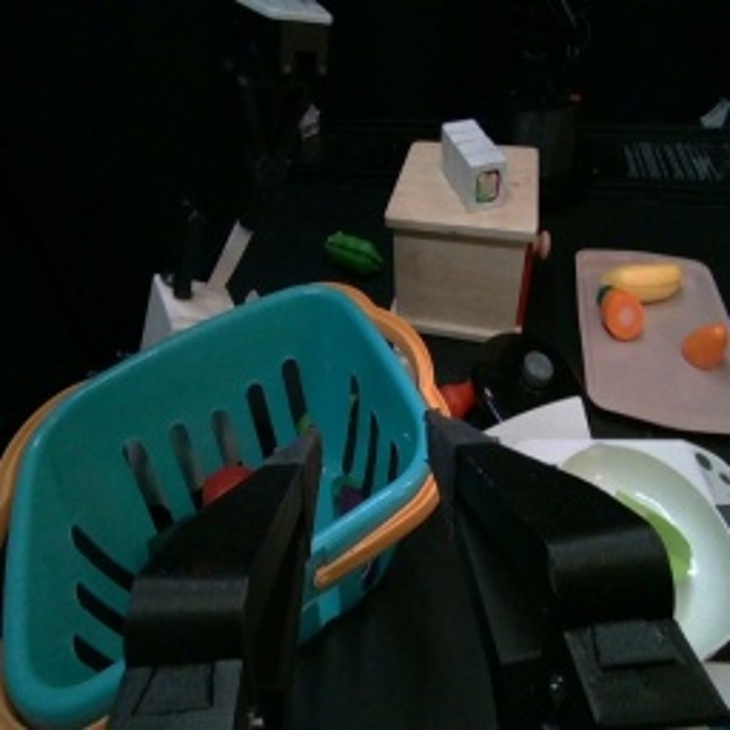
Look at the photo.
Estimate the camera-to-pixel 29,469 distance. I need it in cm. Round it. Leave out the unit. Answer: 26
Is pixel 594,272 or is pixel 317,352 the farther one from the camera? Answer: pixel 594,272
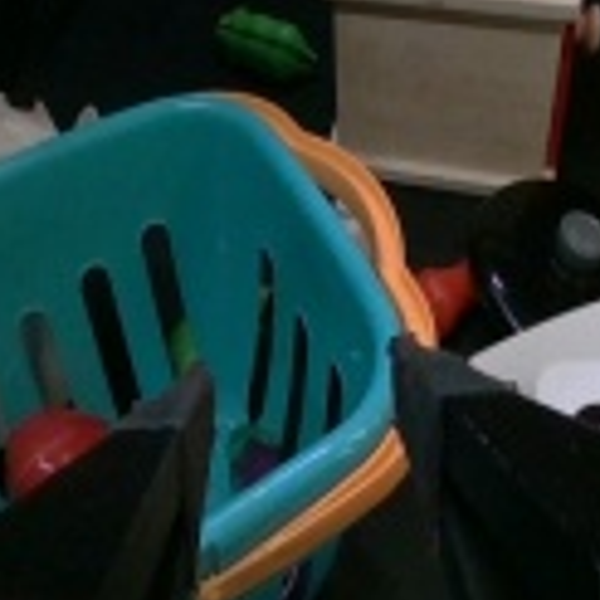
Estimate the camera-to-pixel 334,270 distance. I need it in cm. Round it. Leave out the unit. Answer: 29
